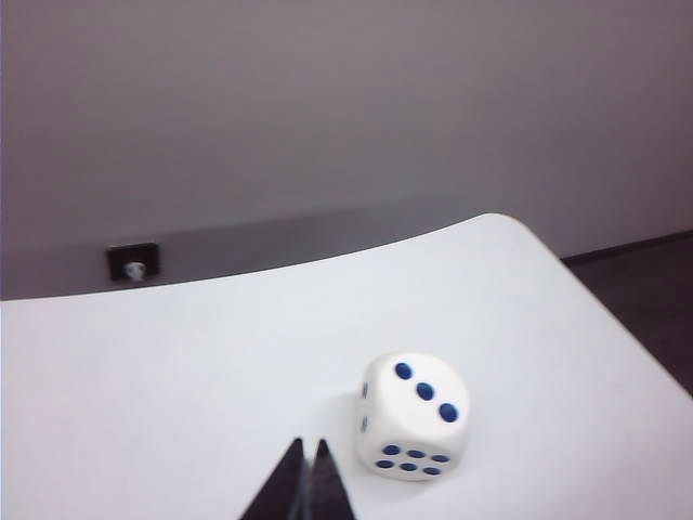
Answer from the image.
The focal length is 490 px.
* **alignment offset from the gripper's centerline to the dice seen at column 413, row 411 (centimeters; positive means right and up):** 5, -21
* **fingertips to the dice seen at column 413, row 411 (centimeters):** 31
